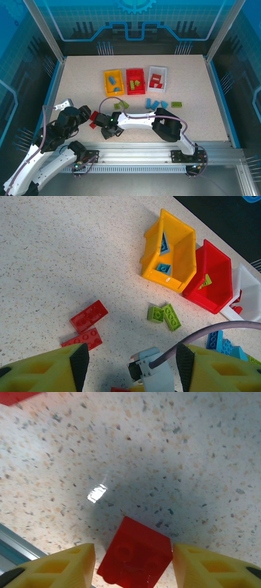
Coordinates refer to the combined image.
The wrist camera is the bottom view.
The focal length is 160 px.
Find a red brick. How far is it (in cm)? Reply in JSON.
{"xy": [136, 557], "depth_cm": 8.2}
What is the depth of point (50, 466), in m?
0.099
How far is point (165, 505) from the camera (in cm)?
9.3
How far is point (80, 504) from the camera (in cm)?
10.1
